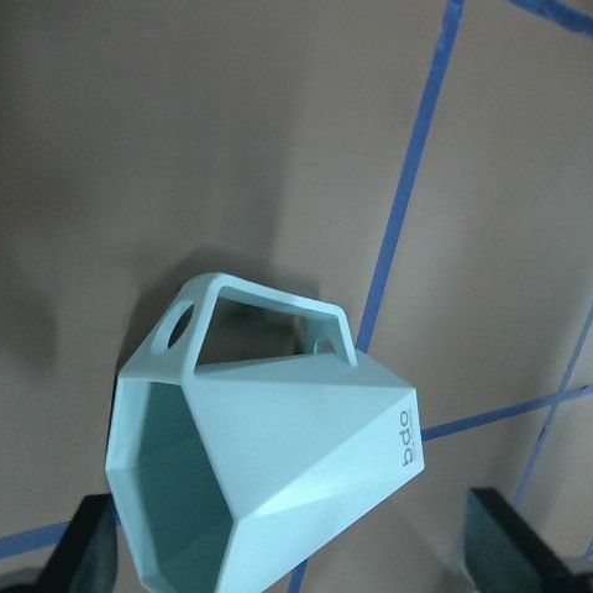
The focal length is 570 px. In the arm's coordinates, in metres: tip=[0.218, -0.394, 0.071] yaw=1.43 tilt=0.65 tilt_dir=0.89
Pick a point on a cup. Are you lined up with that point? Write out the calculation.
Cup: pixel (264, 470)
Spot straight below the gripper: (270, 487)
Gap right in the image ~ 0.002 m
Gap up in the image ~ 0.002 m
Image right, in the arm's axes = (cos(yaw), sin(yaw)) = (cos(1.43), sin(1.43)) = (0.140, 0.990)
Image up, in the arm's axes = (-sin(yaw), cos(yaw)) = (-0.990, 0.140)
Move = gap right * image right + gap up * image up = 0.002 * (0.140, 0.990) + 0.002 * (-0.990, 0.140) = (-0.002, 0.002) m
Target = tip + move = (0.218, -0.394) + (-0.002, 0.002) = (0.216, -0.392) m
Length of the move = sqrt((-0.002)**2 + 0.002**2) = 0.003 m
Lined up (within 0.02 m)? 0.003 < 0.02, so yes
